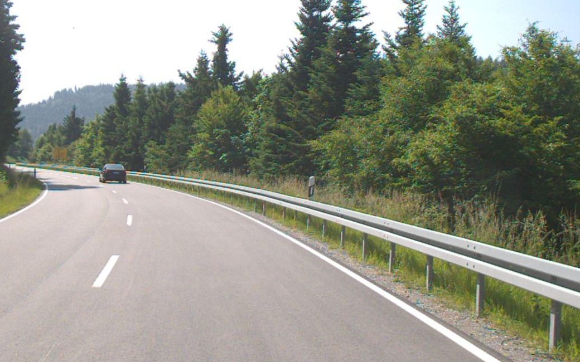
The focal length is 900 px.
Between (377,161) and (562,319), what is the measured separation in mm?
26093

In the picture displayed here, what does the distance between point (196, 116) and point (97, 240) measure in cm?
6030

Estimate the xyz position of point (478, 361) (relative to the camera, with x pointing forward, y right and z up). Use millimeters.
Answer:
(7372, 1502, -1375)

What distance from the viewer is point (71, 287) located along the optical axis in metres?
11.2

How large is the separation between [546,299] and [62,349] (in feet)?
15.5

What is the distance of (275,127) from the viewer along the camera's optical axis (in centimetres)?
5500

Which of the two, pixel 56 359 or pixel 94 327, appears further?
pixel 94 327

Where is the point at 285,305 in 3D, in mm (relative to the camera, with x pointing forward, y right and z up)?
(10146, -50, -1330)

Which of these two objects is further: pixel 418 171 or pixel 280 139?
pixel 280 139

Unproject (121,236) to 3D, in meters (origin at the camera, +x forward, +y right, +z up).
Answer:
(18.94, -3.58, -1.13)

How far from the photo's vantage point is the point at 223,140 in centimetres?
6972

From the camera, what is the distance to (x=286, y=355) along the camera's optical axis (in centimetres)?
743

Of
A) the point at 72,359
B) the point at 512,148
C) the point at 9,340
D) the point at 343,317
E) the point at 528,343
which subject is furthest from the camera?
the point at 512,148

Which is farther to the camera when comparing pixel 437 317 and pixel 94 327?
pixel 437 317

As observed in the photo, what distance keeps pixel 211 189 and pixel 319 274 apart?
101 feet

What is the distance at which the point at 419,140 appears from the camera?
31.3 meters

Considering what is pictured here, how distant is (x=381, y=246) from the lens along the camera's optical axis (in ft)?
51.8

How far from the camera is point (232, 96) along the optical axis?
239 feet

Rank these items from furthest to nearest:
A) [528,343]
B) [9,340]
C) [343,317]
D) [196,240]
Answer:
[196,240] → [343,317] → [528,343] → [9,340]

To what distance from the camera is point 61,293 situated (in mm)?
10618

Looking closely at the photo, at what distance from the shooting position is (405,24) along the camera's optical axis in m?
52.0

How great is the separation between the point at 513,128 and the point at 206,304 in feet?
66.1

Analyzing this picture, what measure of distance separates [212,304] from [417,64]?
103 feet
